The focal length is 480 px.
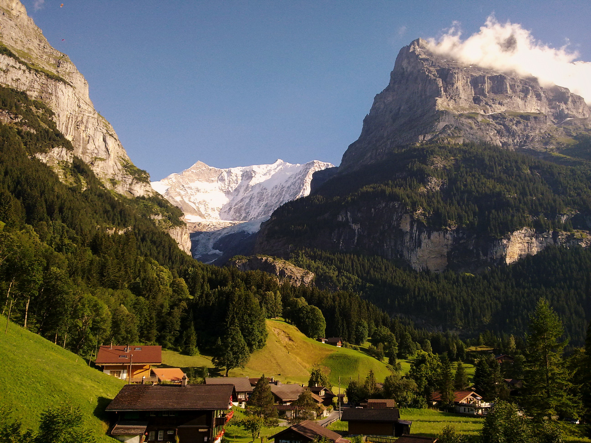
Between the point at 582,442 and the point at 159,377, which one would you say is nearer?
the point at 582,442

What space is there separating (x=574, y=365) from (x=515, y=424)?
26779 mm

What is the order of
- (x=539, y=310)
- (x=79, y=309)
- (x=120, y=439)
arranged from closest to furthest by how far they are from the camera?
(x=120, y=439) < (x=539, y=310) < (x=79, y=309)

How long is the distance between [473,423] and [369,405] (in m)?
15.0

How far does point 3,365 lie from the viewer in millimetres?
42812

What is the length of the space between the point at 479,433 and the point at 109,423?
132 ft

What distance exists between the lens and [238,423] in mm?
59688

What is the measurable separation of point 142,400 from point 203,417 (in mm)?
6622

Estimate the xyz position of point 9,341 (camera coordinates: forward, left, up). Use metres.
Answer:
(49.72, 29.63, -12.43)

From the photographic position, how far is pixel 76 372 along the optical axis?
2058 inches

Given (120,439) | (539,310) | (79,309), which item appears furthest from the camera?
(79,309)

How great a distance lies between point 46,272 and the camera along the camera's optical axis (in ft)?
234

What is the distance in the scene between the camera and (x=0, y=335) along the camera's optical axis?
4947 cm

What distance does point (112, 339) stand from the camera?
7894 cm

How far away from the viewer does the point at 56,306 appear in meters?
67.7

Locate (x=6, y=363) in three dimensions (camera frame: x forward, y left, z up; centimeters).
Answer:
(4350, 2623, -1285)

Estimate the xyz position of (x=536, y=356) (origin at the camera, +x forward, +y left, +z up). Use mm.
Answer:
(54000, -27109, -15167)

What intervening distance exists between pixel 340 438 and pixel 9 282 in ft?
152

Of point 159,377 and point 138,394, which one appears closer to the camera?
point 138,394

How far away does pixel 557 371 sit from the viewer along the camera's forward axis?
5219 cm

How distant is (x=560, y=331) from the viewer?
54.5m

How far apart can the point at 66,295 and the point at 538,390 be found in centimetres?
6180

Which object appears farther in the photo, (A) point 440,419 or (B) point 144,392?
(A) point 440,419
